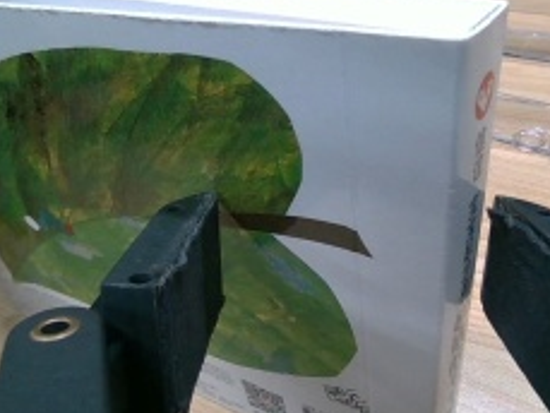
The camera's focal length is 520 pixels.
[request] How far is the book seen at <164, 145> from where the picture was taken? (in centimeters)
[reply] 9.9 cm.
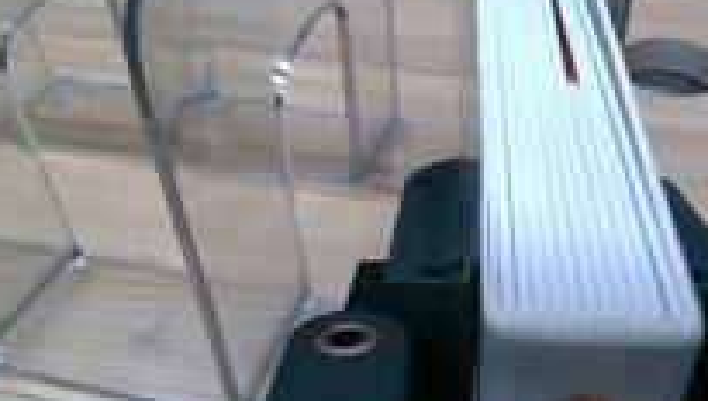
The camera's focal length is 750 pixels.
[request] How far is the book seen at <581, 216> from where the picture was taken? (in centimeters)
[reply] 6.9 cm.
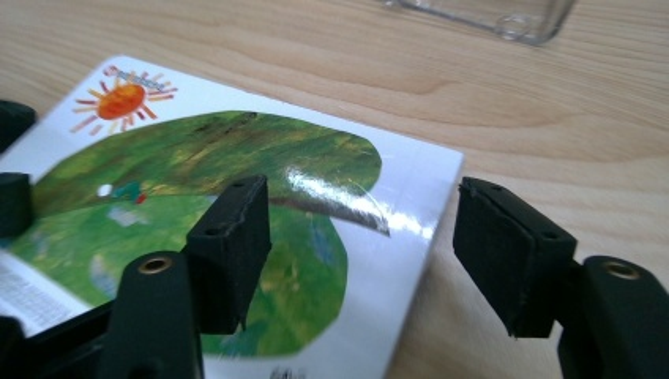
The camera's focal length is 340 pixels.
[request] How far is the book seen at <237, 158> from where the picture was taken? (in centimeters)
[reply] 11.8 cm.
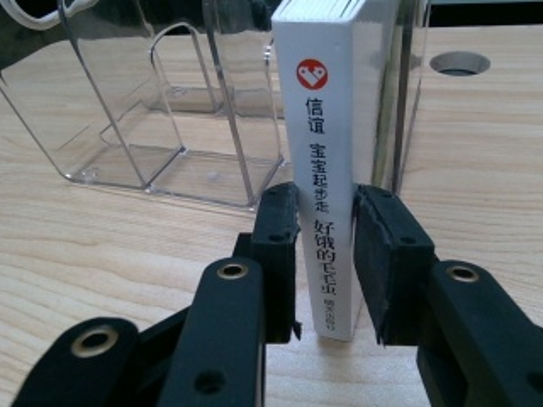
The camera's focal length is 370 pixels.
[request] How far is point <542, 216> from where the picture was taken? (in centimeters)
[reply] 18.4 cm.
